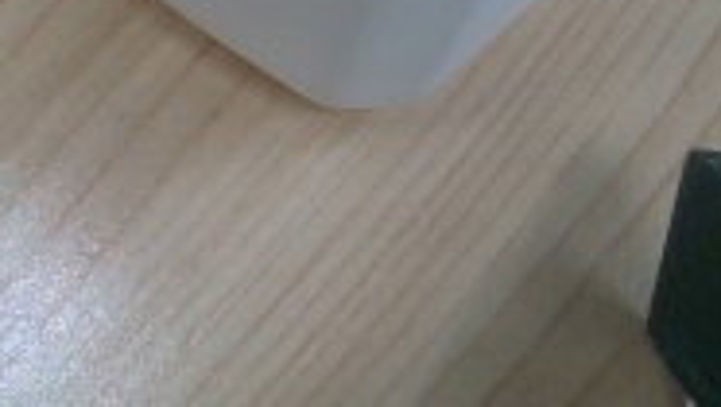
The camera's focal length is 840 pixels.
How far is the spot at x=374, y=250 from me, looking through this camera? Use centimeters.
About 10.7 cm.

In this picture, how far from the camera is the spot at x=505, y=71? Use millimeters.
It's about 120 mm away.

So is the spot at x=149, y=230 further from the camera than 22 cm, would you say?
no

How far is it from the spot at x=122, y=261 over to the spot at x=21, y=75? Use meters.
I get 0.030 m.

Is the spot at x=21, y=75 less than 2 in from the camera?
no

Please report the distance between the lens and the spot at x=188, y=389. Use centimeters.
I'd say 9.6 cm.

